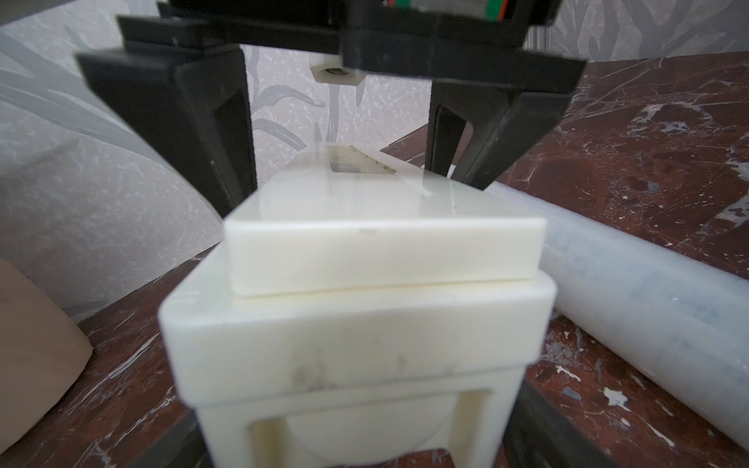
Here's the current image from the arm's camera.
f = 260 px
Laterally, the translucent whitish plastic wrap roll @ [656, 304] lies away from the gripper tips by 14 cm to the right.
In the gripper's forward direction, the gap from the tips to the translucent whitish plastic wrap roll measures 4 cm.
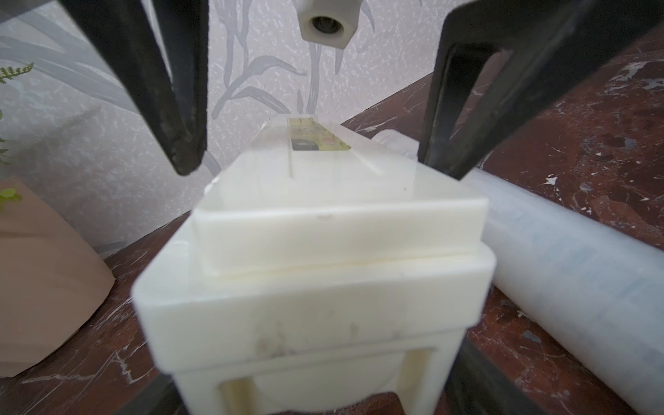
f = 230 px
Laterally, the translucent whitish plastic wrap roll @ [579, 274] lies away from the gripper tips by 12 cm to the right.
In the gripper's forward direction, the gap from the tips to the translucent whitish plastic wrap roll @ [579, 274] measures 2 cm.
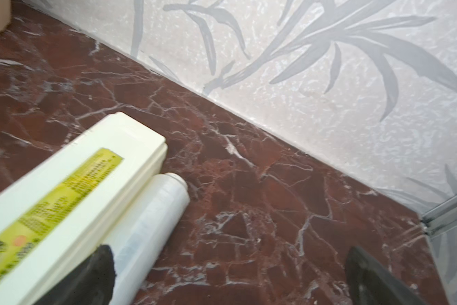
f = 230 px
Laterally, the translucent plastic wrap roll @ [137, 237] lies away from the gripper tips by 10 cm to the left.
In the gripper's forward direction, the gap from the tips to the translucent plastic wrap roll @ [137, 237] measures 11 cm.
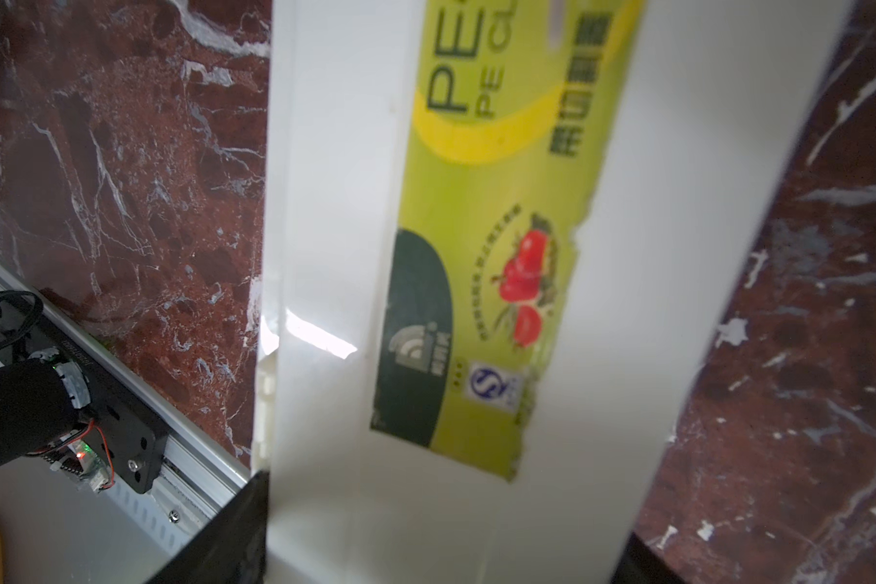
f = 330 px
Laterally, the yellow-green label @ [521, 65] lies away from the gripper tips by 1 cm to the right.
